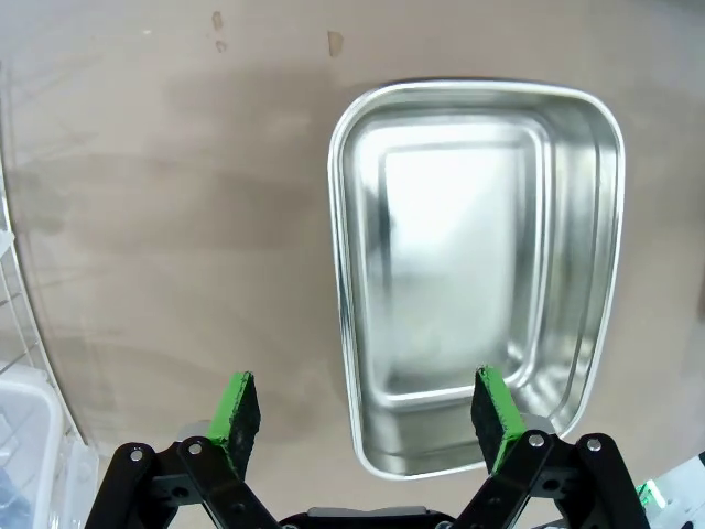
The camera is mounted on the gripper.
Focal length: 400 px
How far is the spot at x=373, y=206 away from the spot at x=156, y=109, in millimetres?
121 millimetres.
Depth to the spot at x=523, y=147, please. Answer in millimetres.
190 millimetres.
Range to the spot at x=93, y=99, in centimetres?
16.7 centimetres.
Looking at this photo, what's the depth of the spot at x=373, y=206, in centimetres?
19.6 centimetres.
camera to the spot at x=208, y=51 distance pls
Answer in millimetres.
165 millimetres.
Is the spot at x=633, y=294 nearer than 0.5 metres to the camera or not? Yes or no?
Yes.
